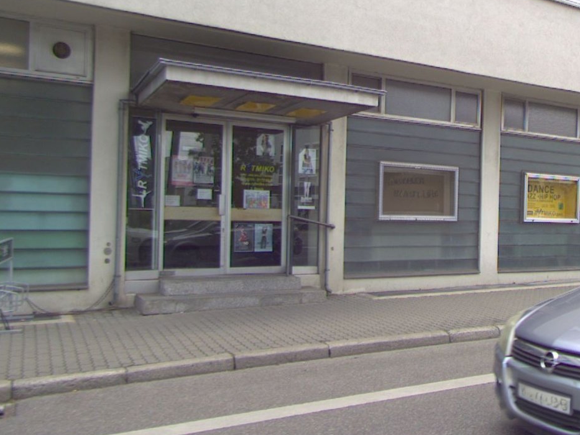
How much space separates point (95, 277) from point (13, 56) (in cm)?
288

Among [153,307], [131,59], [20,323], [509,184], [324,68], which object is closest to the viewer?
[20,323]

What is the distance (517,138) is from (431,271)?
325 centimetres

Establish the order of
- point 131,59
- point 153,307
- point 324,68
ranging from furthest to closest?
point 131,59 > point 324,68 > point 153,307

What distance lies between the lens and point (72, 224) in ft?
29.0

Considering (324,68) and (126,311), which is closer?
(126,311)

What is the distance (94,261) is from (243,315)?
225 centimetres

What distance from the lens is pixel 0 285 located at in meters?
8.01

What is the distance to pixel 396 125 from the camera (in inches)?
418

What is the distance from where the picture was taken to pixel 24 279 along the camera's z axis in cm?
863

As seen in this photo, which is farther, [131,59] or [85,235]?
[131,59]

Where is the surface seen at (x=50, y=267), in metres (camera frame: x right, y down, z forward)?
(-3.07, 0.62, 8.72)

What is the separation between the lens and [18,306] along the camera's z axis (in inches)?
335

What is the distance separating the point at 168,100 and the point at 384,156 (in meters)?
3.81

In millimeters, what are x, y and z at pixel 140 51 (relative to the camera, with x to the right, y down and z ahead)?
(-2268, -2487, 10073)

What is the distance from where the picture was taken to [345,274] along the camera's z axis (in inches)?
403

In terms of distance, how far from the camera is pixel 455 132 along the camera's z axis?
11097 mm

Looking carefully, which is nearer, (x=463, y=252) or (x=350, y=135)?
(x=350, y=135)

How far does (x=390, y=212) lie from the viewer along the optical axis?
417 inches

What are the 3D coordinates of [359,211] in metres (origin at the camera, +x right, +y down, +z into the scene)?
(1.20, -0.10, 10.40)

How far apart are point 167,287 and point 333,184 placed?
306 cm

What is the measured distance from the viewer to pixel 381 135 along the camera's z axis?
34.5 ft

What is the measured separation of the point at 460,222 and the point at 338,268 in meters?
2.70
